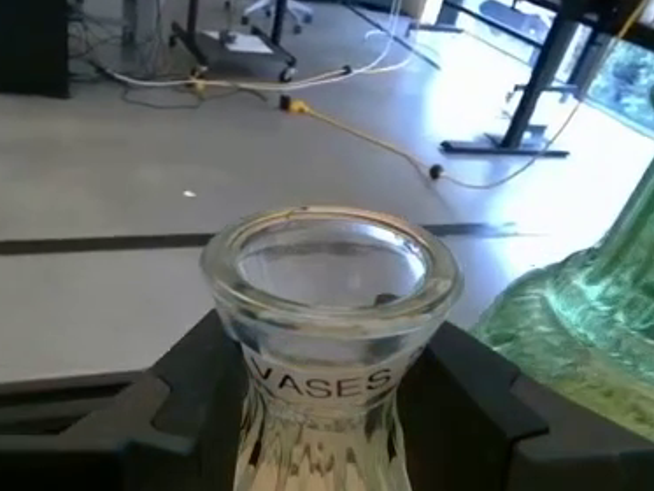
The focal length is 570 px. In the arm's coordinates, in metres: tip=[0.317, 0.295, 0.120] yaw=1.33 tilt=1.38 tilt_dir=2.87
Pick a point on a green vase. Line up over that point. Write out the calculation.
Green vase: pixel (642, 323)
Spot straight below the gripper: (311, 322)
Error right in the picture ≈ 0.072 m
Error up in the picture ≈ 0.007 m
Picture right, in the arm's axes = (cos(yaw), sin(yaw)) = (cos(1.33), sin(1.33)) = (0.238, 0.971)
Picture up, in the arm's axes = (-sin(yaw), cos(yaw)) = (-0.971, 0.238)
Move = error right × picture right + error up × picture up = 0.072 × (0.238, 0.971) + 0.007 × (-0.971, 0.238) = (0.010, 0.072) m
Target = tip + move = (0.317, 0.295) + (0.010, 0.072) = (0.327, 0.367) m
Length of the move = √(0.010² + 0.072²) = 0.073 m
Lined up to begin with (within 0.02 m)? 0.073 ≥ 0.02, so no
